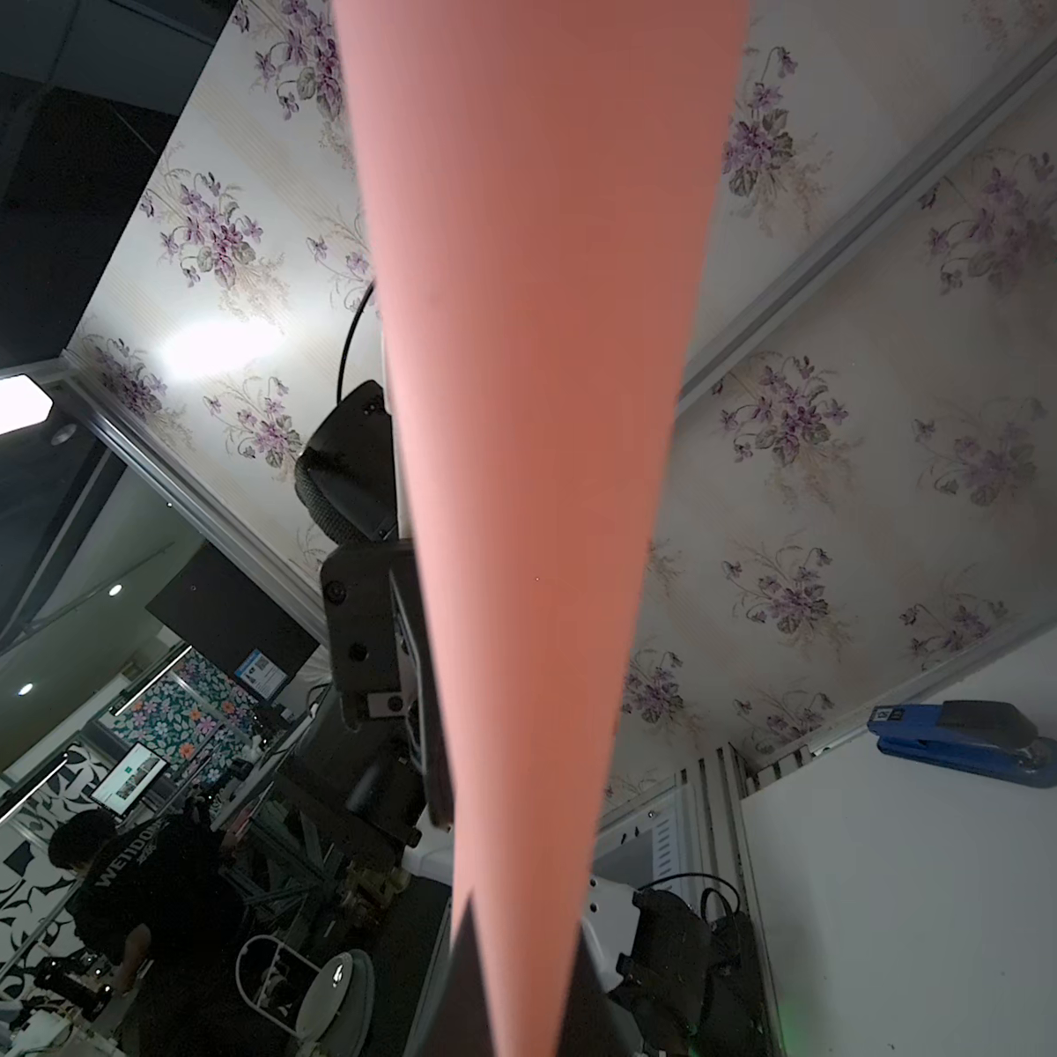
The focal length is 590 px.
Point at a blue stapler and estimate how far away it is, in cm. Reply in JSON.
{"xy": [964, 735], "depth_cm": 50.5}
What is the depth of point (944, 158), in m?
0.495
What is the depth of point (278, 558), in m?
0.807
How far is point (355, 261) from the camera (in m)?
0.644
